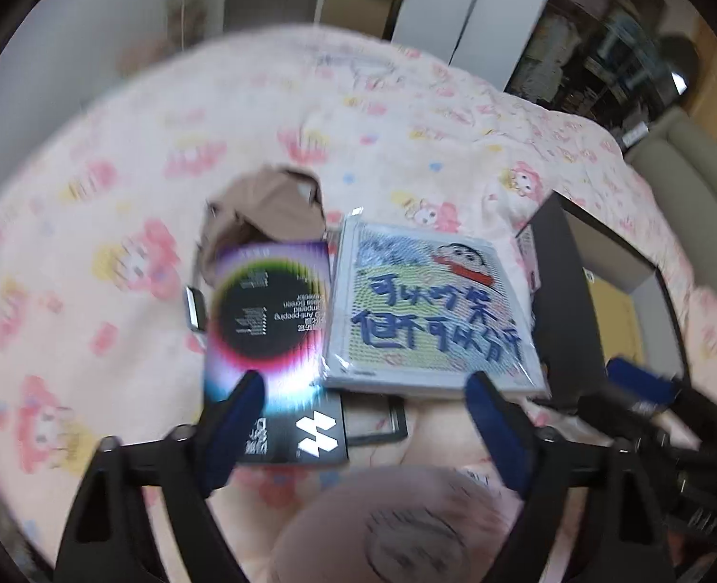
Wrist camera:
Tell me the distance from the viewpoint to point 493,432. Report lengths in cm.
8.0 cm from the camera.
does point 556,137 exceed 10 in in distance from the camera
Yes
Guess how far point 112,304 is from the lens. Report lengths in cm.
I'd say 19.2 cm.
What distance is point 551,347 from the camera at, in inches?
Looks like 9.2 in.
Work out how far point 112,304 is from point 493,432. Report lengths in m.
I get 0.290 m.
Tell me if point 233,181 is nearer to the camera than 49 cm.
Yes
